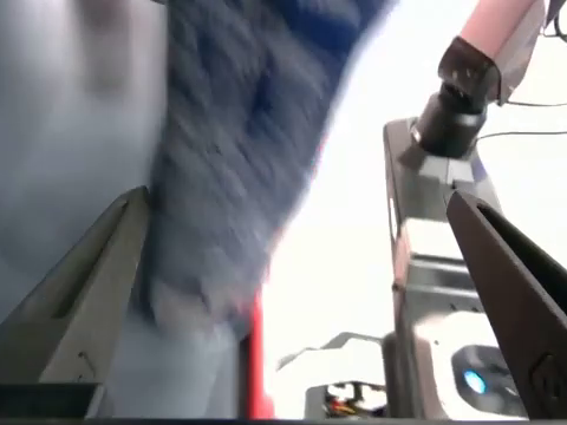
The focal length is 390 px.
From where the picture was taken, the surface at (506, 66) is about 0.460m away.
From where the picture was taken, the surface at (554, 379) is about 0.081m away.
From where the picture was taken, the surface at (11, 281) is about 0.186m away.
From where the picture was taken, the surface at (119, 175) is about 0.241m away.
